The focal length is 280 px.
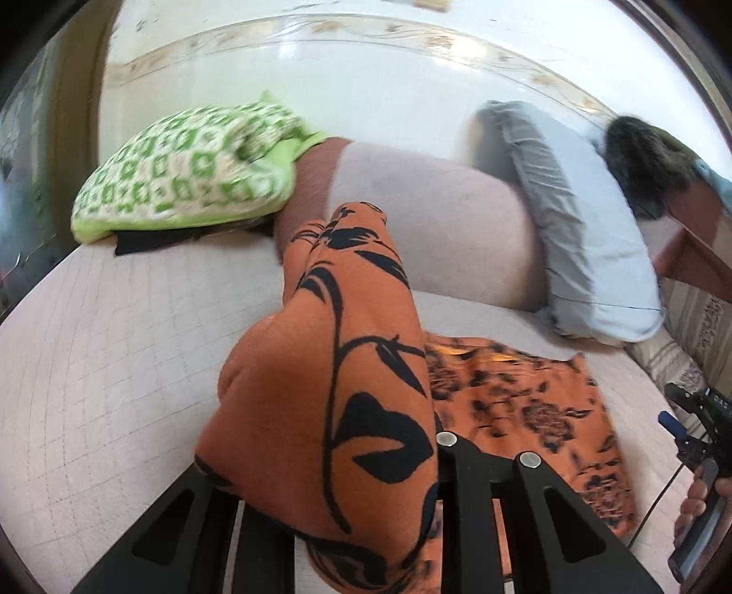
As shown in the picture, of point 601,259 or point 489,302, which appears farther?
point 489,302

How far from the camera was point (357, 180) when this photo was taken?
431 mm

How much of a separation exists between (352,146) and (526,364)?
0.491 meters

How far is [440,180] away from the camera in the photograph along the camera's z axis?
0.452 m

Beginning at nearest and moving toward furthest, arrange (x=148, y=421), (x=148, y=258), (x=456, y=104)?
(x=148, y=421), (x=148, y=258), (x=456, y=104)

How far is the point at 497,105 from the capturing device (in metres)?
0.489

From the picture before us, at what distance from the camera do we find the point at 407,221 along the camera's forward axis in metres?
0.435

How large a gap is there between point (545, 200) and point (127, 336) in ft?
2.240

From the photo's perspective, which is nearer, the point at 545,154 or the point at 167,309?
the point at 167,309

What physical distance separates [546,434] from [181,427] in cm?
37.1

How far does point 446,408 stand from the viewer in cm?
25.4

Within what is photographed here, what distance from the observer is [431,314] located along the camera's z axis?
429mm

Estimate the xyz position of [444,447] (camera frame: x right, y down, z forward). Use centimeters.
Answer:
(2.3, 3.9, 7.3)

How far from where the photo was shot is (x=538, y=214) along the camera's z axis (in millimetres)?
424

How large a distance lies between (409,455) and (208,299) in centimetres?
38.4

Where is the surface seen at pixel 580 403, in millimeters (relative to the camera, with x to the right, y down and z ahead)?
(281, 117, 272)

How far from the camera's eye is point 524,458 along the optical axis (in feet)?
0.207
